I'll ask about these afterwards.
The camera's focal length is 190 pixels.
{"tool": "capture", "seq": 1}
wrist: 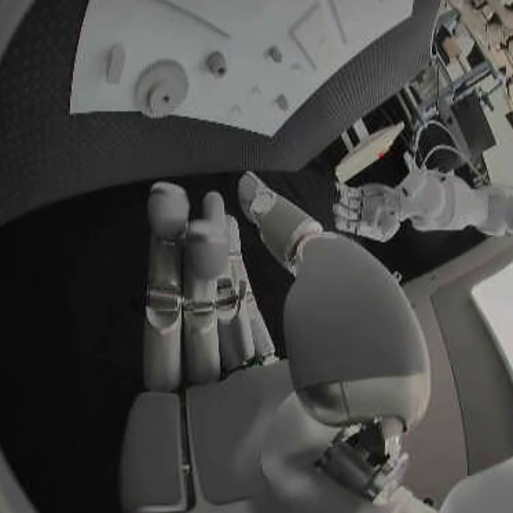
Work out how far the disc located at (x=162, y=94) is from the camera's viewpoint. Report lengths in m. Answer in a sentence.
In camera coordinates, the disc located at (x=162, y=94) has a depth of 0.155 m.
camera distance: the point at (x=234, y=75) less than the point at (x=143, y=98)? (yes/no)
no
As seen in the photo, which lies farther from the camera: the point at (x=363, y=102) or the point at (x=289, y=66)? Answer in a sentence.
Given the point at (x=363, y=102) and the point at (x=289, y=66), the farther one from the lens is the point at (x=363, y=102).
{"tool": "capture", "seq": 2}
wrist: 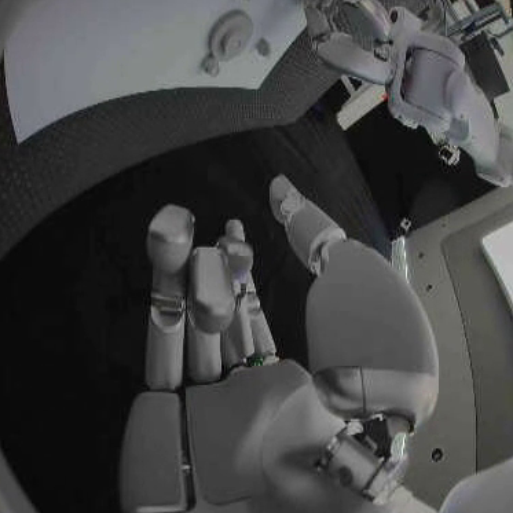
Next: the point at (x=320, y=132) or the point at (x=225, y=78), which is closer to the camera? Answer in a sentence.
Of the point at (x=225, y=78) and the point at (x=320, y=132), the one nearer the lens is the point at (x=225, y=78).
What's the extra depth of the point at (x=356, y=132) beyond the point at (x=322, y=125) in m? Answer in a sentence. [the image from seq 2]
From the viewpoint, the point at (x=356, y=132) is farther than the point at (x=322, y=125) by approximately 0.402 m.
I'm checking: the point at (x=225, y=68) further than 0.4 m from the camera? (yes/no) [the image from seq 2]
no
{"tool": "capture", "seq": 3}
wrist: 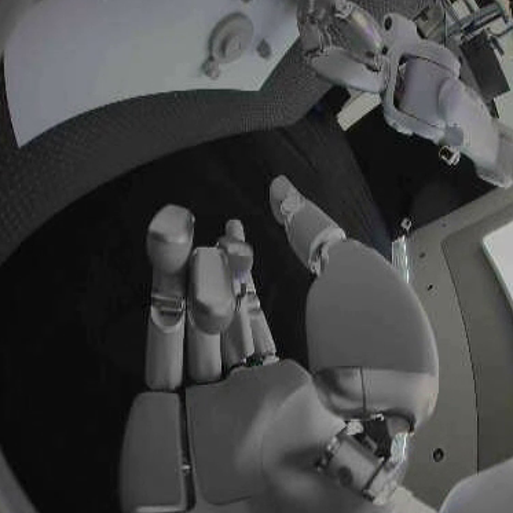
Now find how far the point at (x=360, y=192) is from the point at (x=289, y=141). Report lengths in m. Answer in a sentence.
The point at (x=360, y=192) lies at a distance from the point at (x=289, y=141) of about 1.397 m.
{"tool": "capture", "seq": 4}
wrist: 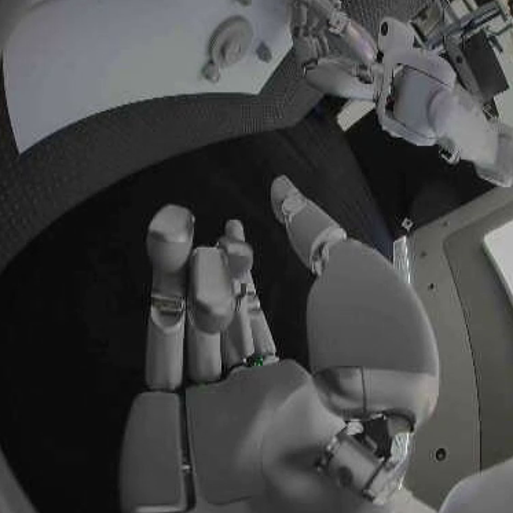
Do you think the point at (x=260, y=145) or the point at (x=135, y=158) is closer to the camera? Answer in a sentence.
Of the point at (x=260, y=145) and the point at (x=135, y=158), the one in front from the camera's view is the point at (x=135, y=158).
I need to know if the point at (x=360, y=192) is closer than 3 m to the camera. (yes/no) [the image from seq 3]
yes
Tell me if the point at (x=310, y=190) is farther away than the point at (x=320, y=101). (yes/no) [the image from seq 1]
yes
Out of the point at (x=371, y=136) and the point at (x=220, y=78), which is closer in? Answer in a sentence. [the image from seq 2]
Of the point at (x=371, y=136) and the point at (x=220, y=78), the one in front from the camera's view is the point at (x=220, y=78).
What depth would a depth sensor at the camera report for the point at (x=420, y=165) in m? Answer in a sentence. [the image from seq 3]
Looking through the camera, the point at (x=420, y=165) is about 1.775 m away.
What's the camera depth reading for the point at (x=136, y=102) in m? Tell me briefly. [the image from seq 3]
The depth of the point at (x=136, y=102) is 0.171 m.
